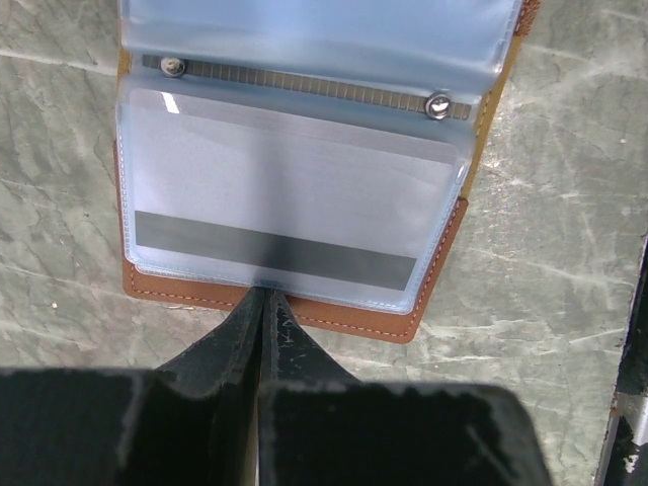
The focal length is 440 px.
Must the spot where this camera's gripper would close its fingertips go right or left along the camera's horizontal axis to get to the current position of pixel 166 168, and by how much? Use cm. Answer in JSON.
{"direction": "left", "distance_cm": 2.4}

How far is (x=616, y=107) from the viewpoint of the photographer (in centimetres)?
12.5

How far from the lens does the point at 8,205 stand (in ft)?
0.457

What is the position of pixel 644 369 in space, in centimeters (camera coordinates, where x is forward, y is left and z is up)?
(16.7, -11.5, -4.5)

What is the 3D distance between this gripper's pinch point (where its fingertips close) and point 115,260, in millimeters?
55

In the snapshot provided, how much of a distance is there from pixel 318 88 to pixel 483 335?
104mm

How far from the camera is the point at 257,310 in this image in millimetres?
117

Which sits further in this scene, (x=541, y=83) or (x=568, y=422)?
(x=568, y=422)

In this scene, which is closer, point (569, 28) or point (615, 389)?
point (569, 28)

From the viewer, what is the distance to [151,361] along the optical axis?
17.0 centimetres

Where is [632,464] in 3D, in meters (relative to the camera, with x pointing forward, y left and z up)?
(0.189, -0.126, -0.091)

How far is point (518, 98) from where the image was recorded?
124 millimetres

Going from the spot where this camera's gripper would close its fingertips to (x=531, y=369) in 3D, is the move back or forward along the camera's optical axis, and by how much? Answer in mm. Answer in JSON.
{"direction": "forward", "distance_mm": 20}

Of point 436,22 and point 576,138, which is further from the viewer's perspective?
point 576,138

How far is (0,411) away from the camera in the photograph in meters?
0.030

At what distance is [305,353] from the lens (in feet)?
0.290

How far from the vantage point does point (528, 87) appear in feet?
0.403

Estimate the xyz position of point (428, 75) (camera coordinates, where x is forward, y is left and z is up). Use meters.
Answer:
(0.113, -0.026, 0.042)

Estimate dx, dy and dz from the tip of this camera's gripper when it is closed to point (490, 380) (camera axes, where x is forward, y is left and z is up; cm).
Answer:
(2.3, -8.2, -3.4)

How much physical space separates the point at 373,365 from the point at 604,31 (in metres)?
0.124

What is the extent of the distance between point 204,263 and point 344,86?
0.221 ft

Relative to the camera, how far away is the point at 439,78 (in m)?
0.114

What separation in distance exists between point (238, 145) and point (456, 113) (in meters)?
0.059

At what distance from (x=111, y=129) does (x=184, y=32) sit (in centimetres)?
4.1

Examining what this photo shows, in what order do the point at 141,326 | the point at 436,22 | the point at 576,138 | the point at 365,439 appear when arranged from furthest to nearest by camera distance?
the point at 141,326
the point at 576,138
the point at 436,22
the point at 365,439

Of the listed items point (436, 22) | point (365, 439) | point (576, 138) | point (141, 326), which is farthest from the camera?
point (141, 326)

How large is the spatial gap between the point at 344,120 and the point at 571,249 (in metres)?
0.086
